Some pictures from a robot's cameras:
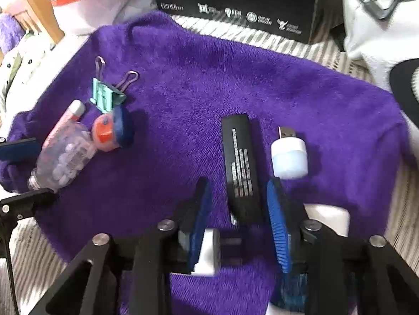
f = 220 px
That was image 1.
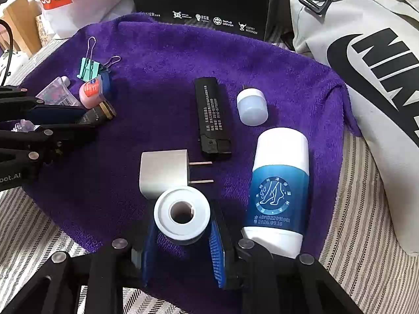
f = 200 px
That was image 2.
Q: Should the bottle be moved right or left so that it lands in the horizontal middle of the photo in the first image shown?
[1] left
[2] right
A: 2
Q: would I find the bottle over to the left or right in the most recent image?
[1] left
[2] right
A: 2
